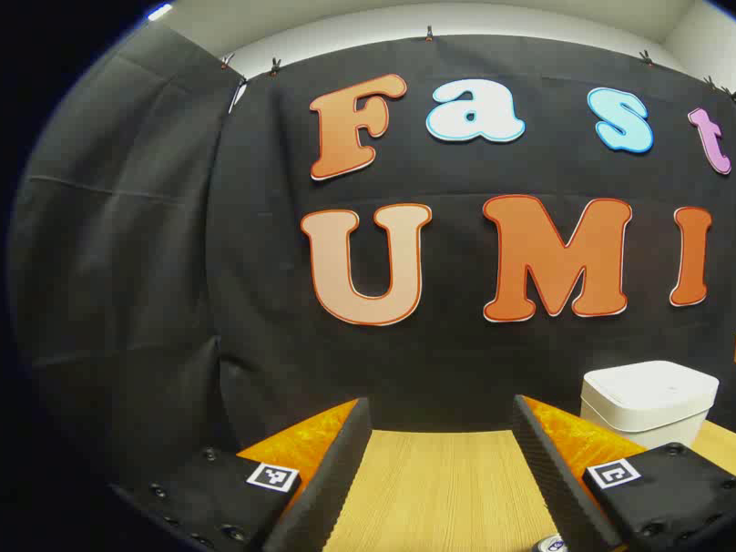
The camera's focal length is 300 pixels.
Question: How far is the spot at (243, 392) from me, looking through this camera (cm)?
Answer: 55.0cm

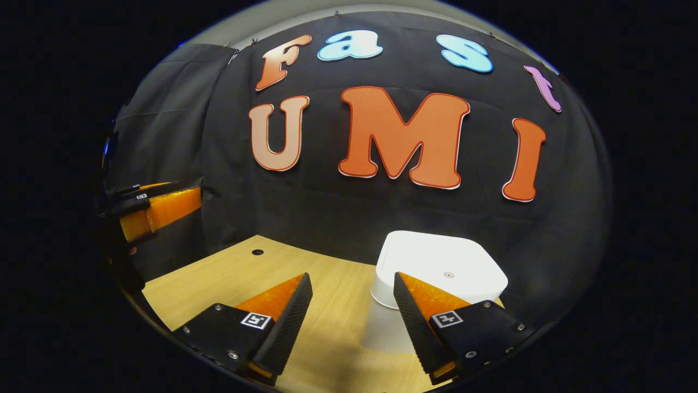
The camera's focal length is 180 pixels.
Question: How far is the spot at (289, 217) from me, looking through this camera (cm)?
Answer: 62.4cm

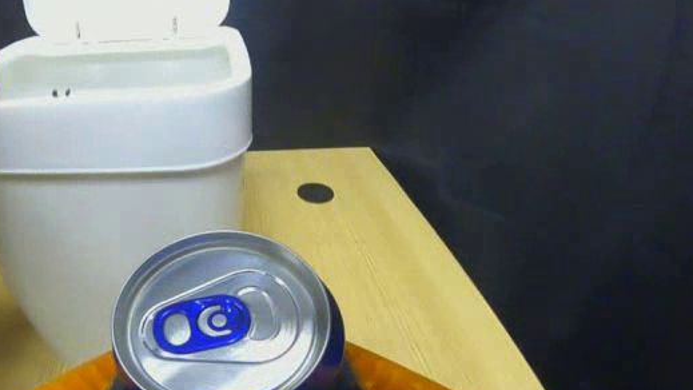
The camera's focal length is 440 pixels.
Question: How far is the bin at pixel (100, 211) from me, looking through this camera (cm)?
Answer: 20.0cm

